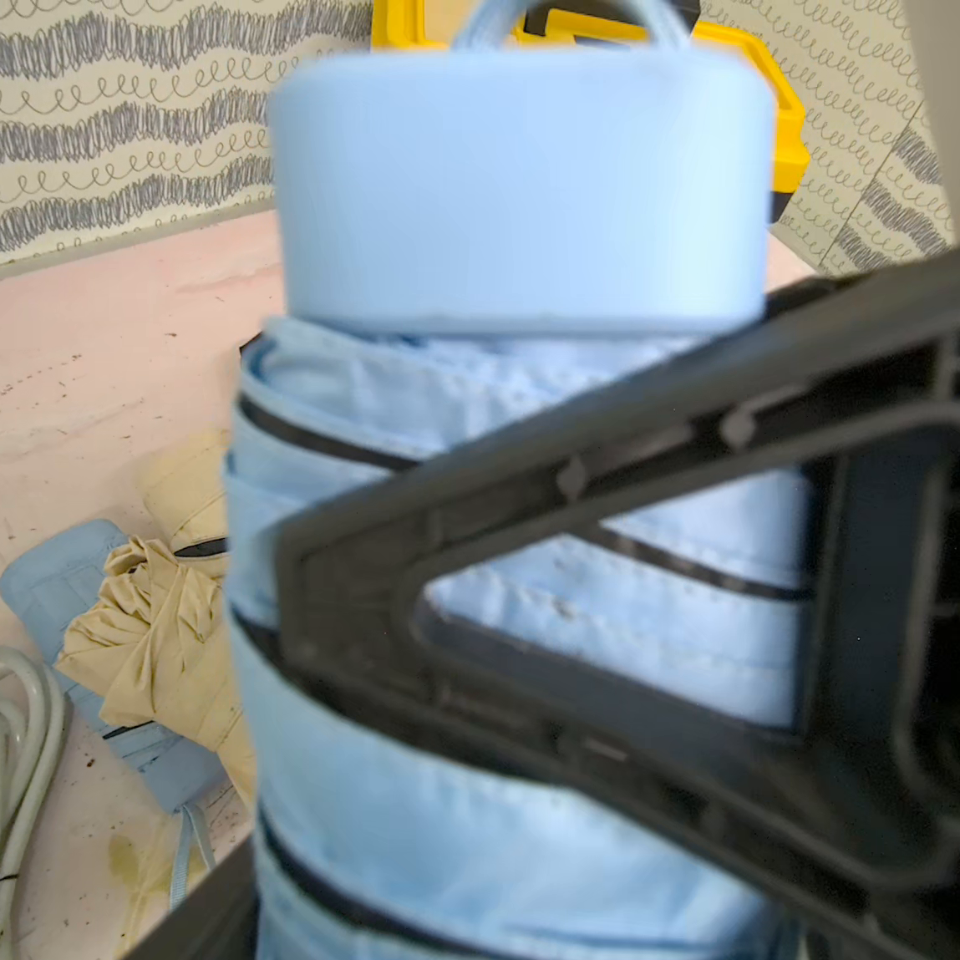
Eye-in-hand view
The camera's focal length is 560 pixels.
[request] What distance lies between the fabric seen at (x=356, y=826) and the tips of the gripper? Use cm.
[reply] roughly 4.6 cm
